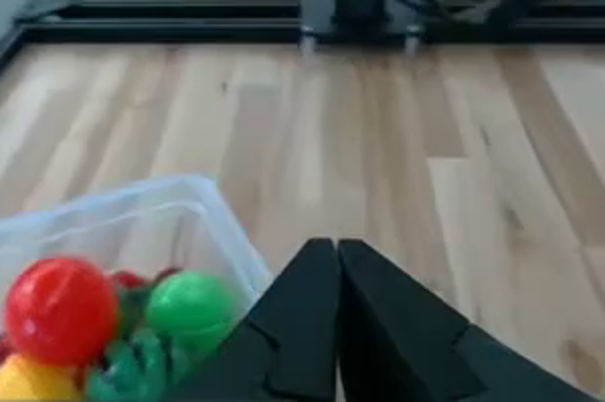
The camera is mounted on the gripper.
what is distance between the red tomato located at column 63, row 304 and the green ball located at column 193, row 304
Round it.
Roughly 7 cm in a straight line.
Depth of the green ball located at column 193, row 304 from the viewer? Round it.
About 34 cm from the camera.
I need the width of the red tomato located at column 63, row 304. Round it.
I'd say 5 cm.
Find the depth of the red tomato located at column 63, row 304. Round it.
Close to 31 cm.
